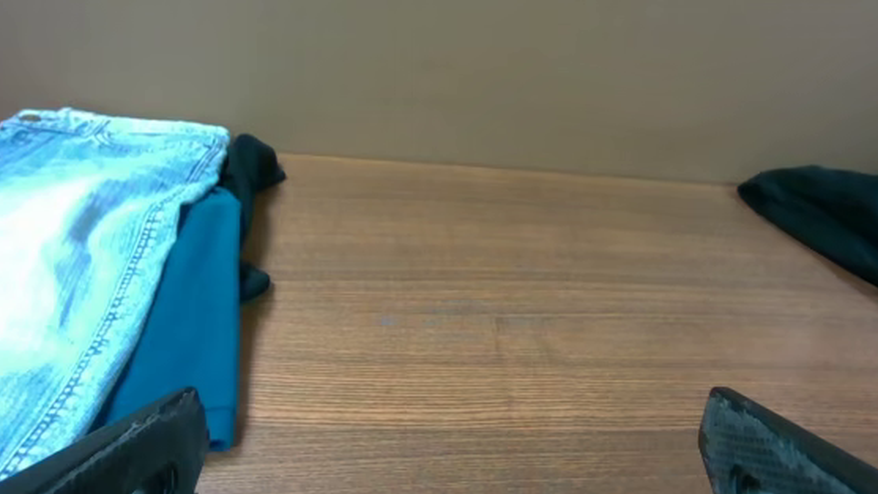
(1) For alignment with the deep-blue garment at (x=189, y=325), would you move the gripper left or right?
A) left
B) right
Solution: A
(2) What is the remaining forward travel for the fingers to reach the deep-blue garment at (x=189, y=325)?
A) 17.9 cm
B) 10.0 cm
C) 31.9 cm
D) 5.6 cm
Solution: A
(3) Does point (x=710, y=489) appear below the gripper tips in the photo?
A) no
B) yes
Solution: B
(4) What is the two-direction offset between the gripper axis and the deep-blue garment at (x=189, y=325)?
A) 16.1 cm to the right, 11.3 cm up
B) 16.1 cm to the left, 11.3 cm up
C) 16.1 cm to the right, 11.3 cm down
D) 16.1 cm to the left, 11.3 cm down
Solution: D
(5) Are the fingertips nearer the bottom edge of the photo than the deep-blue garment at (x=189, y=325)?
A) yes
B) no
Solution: A
